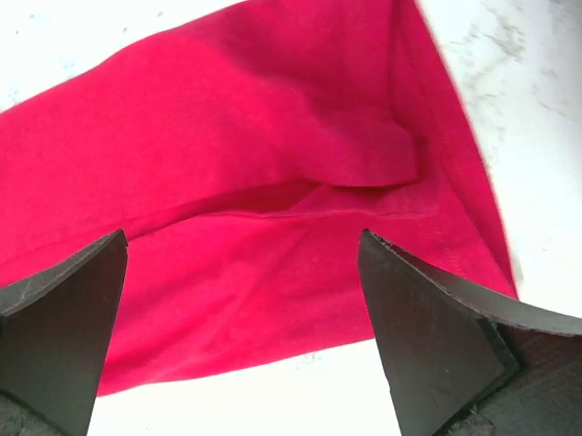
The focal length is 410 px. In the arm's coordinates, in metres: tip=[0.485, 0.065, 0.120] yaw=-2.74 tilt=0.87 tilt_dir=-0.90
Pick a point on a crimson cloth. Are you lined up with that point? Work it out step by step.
Crimson cloth: at (288, 122)
Spot straight below the gripper: (288, 218)
Offset right in the image ≈ 0.001 m
Offset up in the image ≈ 0.054 m
Image right, in the arm's axes = (cos(yaw), sin(yaw)) = (cos(-2.74), sin(-2.74)) = (-0.920, -0.391)
Image up, in the arm's axes = (-sin(yaw), cos(yaw)) = (0.391, -0.920)
Move = offset right * image right + offset up * image up = 0.001 * (-0.920, -0.391) + 0.054 * (0.391, -0.920) = (0.020, -0.050) m
New position = tip + move = (0.485, 0.065) + (0.020, -0.050) = (0.505, 0.015) m
Length of the move = sqrt(0.020^2 + (-0.050)^2) = 0.054 m
Lined up (within 0.02 m)? 0.054 >= 0.02, so no
